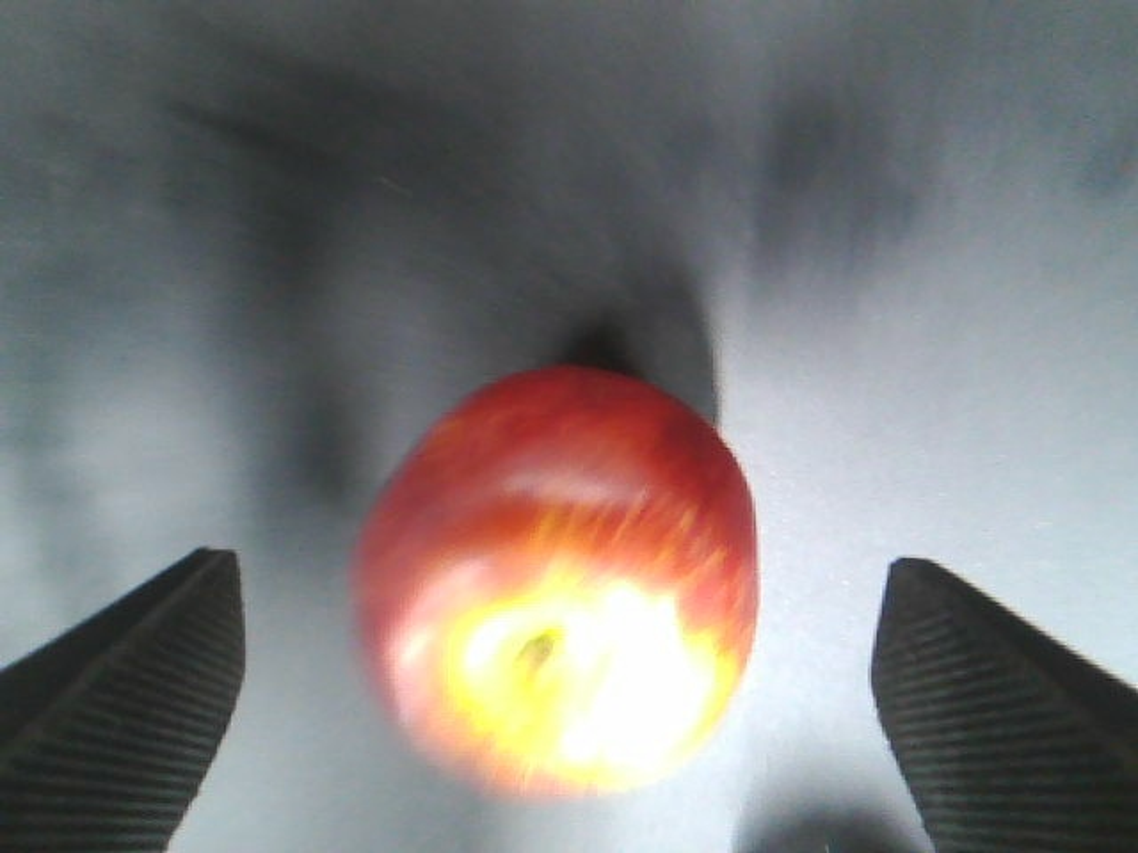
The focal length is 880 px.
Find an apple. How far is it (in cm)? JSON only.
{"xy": [559, 560], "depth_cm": 14.6}
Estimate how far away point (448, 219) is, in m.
0.216
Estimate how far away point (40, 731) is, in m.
0.074
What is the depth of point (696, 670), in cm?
15.0
